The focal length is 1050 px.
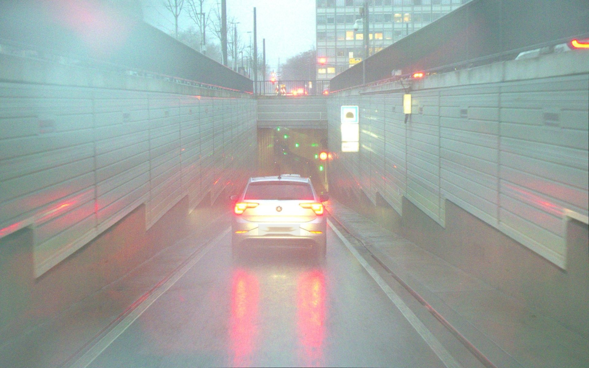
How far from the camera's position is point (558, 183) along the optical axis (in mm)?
10167

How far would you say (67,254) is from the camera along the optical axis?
34.4 feet

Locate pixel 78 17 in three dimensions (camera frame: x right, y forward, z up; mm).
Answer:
(-2519, 12357, 1898)

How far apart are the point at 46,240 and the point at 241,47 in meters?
27.7

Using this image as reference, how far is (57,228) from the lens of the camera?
33.2 ft

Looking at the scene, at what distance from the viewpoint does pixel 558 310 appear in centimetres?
1021

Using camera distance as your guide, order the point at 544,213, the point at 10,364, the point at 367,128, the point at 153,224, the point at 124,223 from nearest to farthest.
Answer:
the point at 10,364
the point at 544,213
the point at 124,223
the point at 153,224
the point at 367,128

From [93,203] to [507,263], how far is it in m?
4.98

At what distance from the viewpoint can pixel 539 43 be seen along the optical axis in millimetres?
11898

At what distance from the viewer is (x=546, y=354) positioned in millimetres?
8448

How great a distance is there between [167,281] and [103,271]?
1386 millimetres

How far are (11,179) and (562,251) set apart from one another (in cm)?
517

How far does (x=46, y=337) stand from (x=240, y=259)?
8419 millimetres

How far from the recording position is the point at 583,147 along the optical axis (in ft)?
30.6

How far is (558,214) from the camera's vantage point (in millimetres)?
10220

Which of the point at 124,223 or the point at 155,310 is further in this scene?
the point at 124,223

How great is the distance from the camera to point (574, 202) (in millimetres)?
9654

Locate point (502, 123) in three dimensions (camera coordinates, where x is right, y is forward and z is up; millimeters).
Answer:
(2574, 12897, 692)

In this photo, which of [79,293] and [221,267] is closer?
[79,293]

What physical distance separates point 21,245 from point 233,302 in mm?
8843

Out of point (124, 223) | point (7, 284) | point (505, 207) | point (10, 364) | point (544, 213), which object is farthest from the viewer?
point (124, 223)

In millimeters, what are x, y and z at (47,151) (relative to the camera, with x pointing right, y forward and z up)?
(-2276, 9748, 262)
